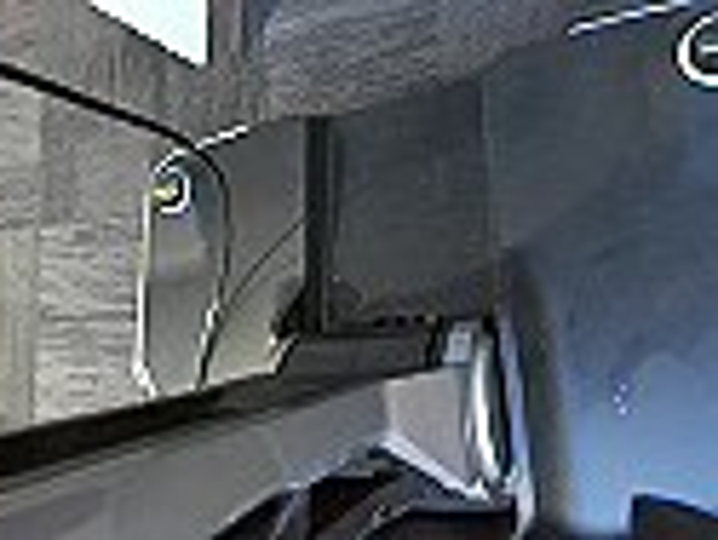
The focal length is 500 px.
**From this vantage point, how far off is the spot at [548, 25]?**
672 millimeters

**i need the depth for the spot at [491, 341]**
359 millimeters

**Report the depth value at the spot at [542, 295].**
384 millimeters

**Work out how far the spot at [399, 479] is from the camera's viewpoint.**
271 millimeters

